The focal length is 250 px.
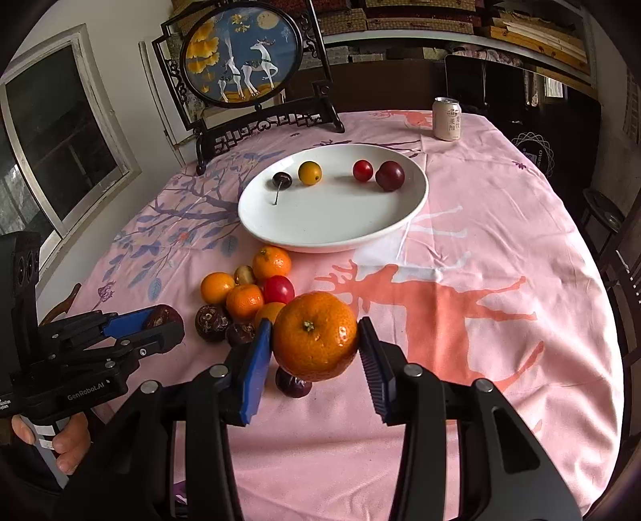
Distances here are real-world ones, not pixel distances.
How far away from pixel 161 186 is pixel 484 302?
5.340ft

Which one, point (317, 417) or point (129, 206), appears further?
point (129, 206)

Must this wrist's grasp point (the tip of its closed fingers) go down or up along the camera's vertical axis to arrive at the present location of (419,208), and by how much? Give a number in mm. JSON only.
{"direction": "up", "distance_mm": 94}

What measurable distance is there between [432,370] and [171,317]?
0.21 m

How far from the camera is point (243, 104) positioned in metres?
0.52

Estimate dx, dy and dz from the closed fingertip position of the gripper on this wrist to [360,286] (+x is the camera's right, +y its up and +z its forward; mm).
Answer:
(41, 12, 109)

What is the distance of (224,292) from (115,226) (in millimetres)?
1249

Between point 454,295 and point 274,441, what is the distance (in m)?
0.20

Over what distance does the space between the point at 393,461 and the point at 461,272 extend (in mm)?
183

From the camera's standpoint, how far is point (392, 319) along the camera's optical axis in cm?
20.6

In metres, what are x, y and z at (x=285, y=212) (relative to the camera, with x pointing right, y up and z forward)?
(-0.044, 0.069, 0.336)

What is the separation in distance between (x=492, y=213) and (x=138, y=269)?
54.7 cm

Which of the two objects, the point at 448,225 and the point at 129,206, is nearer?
the point at 448,225

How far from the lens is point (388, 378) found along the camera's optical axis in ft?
0.25

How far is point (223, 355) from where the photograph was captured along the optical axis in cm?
21.2

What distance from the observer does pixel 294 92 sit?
3.718 ft

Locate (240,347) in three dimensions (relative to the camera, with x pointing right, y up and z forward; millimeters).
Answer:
(-33, -36, 97)

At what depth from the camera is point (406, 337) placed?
0.626 ft

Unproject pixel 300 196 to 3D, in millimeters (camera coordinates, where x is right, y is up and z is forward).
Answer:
(-24, 96, 354)

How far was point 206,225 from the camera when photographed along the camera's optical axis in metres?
0.37

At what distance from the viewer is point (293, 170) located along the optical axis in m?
0.40

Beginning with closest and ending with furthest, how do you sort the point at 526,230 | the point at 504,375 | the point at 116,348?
1. the point at 116,348
2. the point at 504,375
3. the point at 526,230

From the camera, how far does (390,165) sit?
0.30 meters

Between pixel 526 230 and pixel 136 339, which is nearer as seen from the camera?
pixel 136 339

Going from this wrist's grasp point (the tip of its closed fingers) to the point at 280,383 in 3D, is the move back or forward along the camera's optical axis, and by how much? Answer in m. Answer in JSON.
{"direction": "forward", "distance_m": 0.038}

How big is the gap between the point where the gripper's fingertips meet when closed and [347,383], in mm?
79

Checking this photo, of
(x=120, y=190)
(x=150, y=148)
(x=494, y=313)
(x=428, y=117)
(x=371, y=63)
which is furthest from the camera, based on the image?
(x=150, y=148)
